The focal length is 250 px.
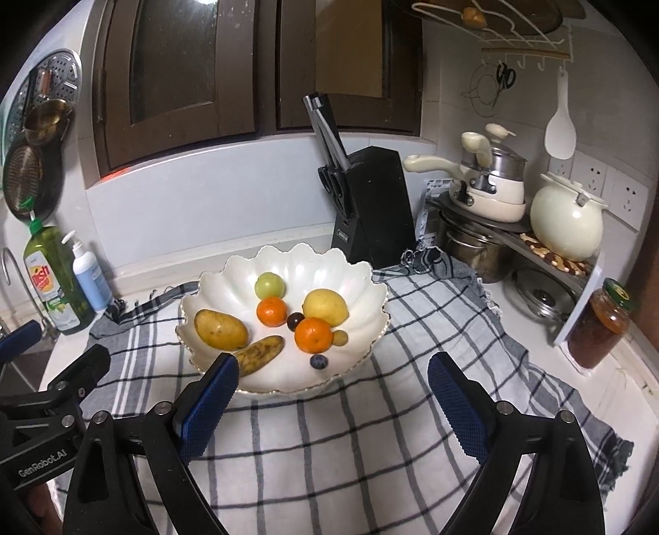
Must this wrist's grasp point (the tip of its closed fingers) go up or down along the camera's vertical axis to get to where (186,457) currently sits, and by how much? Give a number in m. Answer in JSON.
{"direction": "down", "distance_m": 0.019}

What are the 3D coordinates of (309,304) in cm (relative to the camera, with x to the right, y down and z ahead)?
(-3.1, 2.9, 34.1)

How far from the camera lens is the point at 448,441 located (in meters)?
0.22

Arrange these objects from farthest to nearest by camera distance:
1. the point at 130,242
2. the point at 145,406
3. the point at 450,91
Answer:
the point at 450,91 > the point at 130,242 > the point at 145,406

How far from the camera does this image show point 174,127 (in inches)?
13.47

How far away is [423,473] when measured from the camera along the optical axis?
19.6cm

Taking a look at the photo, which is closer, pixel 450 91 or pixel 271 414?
pixel 271 414

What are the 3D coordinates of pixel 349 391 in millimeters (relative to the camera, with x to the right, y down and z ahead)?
(19, 131, 287)

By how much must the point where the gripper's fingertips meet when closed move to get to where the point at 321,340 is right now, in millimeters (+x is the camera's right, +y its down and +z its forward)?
(-16, 34, 178)

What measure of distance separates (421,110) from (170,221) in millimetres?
639

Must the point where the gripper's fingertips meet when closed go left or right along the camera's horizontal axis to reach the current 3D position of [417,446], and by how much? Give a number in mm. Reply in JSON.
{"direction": "right", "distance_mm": 91}

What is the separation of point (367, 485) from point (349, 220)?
401mm

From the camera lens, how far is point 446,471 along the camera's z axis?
0.634ft

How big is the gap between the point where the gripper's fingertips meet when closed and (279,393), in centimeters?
12.7

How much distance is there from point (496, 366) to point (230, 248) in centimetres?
51.2

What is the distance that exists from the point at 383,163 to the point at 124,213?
1.621 ft

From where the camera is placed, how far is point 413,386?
11.41 inches

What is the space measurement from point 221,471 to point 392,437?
0.19 meters

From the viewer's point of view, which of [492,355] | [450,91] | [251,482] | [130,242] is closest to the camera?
[251,482]

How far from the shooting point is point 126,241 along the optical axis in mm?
387

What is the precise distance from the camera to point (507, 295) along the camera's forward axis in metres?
0.44

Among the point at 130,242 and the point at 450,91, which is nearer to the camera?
the point at 130,242

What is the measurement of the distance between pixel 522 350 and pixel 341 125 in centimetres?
55.8

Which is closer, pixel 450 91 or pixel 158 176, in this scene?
pixel 158 176

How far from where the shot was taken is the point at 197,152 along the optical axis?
365mm

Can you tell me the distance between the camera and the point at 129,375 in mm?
273

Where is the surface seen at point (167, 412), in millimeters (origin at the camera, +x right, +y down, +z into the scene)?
(-55, 43, 63)
